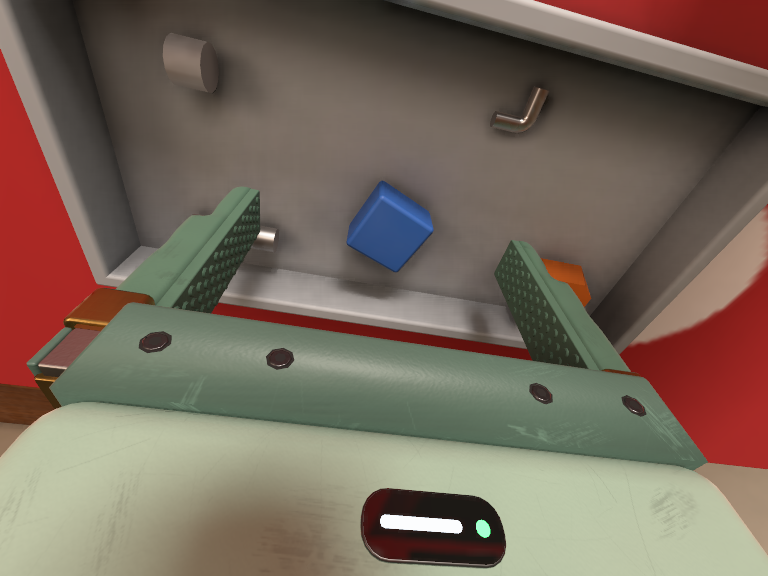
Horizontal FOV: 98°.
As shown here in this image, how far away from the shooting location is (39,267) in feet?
0.645

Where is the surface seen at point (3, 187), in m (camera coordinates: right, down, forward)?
(-0.190, -0.050, 0.167)

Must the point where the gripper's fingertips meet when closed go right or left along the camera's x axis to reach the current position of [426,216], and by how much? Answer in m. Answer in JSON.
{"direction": "right", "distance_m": 0.019}

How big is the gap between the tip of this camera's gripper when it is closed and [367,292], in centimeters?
4.6

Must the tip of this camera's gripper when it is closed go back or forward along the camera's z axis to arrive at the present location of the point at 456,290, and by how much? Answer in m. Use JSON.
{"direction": "forward", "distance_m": 0.046}

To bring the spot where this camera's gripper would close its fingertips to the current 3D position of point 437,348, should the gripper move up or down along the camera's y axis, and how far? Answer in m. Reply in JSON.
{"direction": "down", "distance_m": 0.036}

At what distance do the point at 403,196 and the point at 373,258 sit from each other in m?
0.032

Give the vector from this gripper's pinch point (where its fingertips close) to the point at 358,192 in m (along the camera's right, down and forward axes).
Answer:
(-0.014, -0.022, 0.009)

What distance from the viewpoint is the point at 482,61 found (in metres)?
0.127

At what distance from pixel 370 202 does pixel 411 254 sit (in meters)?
0.031

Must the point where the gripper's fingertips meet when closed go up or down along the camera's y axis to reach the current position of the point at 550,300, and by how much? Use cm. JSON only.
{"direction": "down", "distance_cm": 2.8}

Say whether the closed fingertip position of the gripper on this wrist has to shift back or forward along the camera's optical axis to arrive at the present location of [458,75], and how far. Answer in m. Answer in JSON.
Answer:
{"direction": "back", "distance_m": 0.021}

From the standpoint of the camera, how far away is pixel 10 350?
24.2cm

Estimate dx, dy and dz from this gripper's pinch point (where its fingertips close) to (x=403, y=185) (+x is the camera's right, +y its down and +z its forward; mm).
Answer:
(8, -25, 7)

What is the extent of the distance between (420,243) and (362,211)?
0.031 m

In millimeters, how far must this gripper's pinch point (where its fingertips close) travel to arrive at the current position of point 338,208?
32

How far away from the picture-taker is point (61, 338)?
0.065 metres

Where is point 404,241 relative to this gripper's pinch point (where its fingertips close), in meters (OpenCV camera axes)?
(0.008, 0.002, 0.003)

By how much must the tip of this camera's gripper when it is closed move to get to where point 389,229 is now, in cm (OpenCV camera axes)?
(0.1, -0.2, -0.1)

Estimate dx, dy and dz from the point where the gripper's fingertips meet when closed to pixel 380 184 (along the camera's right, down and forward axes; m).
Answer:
(-0.003, -0.023, 0.000)
